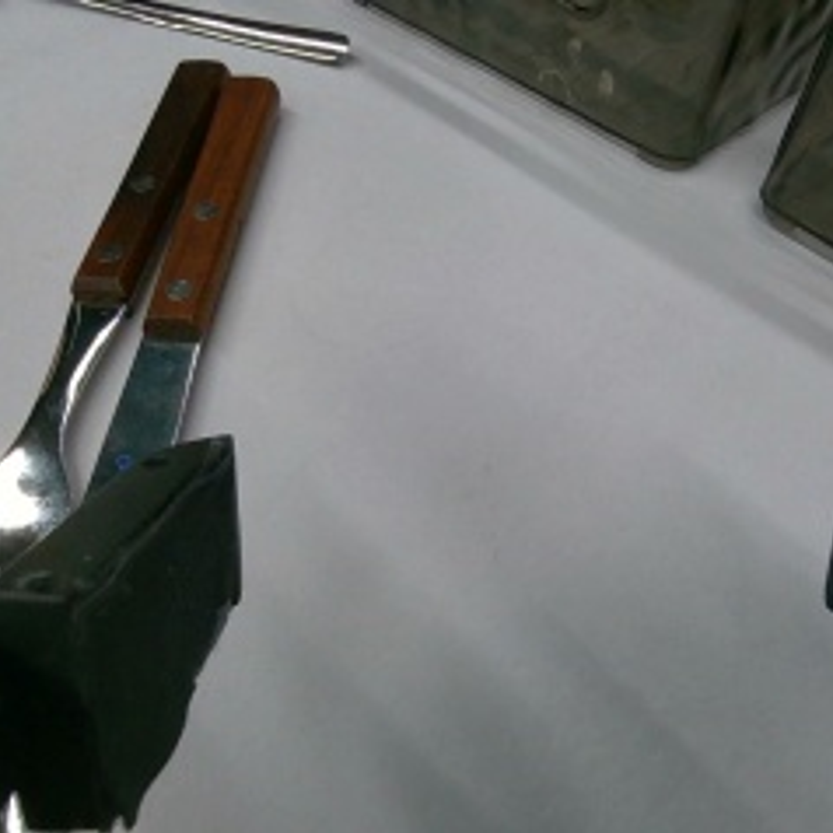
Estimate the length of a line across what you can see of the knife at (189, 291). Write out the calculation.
Physical span ≈ 1.4 cm
Opposite edges: (159, 281), (219, 301)
Span in the image = √((219 − 159)² + (301 − 281)²) = 63 px
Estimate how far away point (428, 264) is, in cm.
19.0
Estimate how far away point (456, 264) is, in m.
0.19
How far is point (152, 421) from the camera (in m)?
0.15
